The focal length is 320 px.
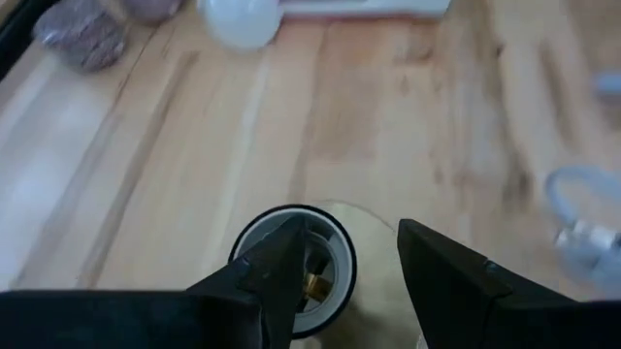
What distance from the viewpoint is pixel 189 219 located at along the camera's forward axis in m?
0.20

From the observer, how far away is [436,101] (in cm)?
21.0

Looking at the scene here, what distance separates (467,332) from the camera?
0.06 meters

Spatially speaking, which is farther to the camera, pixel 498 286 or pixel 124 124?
pixel 124 124

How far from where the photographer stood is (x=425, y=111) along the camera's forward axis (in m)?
0.21

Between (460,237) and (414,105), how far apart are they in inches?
3.67

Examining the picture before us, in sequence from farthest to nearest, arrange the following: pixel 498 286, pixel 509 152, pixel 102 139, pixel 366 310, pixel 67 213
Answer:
1. pixel 102 139
2. pixel 67 213
3. pixel 509 152
4. pixel 366 310
5. pixel 498 286

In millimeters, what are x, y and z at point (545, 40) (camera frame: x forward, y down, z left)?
(220, -97, -165)

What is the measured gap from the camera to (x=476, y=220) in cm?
16.9

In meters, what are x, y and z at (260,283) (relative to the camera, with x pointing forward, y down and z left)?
(0.062, 0.021, 0.010)

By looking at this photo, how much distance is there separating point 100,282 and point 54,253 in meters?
0.04

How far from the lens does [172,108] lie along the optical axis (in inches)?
9.73

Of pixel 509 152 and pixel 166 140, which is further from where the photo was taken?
pixel 166 140

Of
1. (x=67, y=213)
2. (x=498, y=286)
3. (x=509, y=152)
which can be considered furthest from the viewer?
(x=67, y=213)

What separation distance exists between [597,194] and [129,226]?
0.900ft

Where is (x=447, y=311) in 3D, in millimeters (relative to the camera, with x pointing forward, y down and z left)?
(71, 31, -31)

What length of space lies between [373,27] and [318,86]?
0.07m

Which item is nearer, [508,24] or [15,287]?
[15,287]

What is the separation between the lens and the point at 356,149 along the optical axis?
0.664 ft

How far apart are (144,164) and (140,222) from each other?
46 millimetres

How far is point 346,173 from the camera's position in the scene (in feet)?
0.64

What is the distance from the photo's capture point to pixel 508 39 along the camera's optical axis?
0.23m

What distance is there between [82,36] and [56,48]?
0.03m
